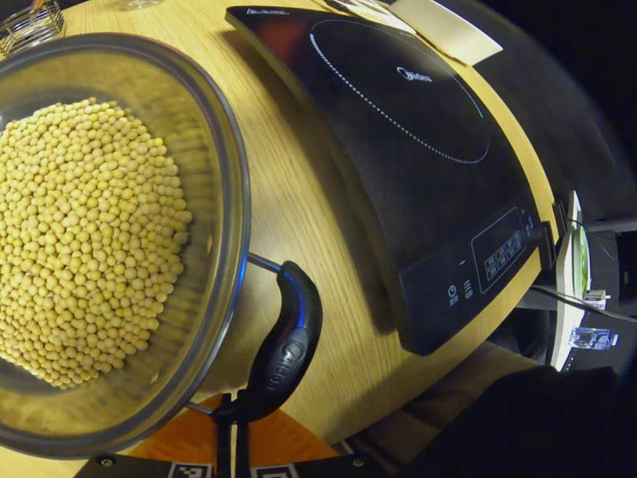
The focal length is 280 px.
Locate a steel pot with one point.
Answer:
[209, 128]

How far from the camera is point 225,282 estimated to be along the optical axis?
8.7cm

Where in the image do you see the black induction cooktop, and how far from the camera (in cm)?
(414, 152), 16.0 cm

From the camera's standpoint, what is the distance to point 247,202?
93mm

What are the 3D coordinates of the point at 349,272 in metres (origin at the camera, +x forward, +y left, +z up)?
(0.171, -0.020, -0.023)

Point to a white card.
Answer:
(444,24)

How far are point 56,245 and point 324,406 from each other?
0.207 metres

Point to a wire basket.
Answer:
[27,26]

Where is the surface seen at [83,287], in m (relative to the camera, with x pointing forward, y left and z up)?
(0.099, 0.117, -0.026)

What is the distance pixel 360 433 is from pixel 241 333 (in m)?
0.147

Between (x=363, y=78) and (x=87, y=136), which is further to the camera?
(x=363, y=78)

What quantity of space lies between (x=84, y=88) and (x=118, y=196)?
9.7 centimetres

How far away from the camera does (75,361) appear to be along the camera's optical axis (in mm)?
88

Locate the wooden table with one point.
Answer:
[286, 205]

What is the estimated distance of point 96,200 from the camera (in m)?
0.108

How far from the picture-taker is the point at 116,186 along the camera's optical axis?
0.376 ft

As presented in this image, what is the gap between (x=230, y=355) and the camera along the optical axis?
139mm

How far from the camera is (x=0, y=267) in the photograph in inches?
2.79

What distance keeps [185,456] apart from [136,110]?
195 mm

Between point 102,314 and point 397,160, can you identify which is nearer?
point 102,314

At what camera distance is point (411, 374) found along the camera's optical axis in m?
0.188

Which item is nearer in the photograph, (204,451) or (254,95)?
(204,451)
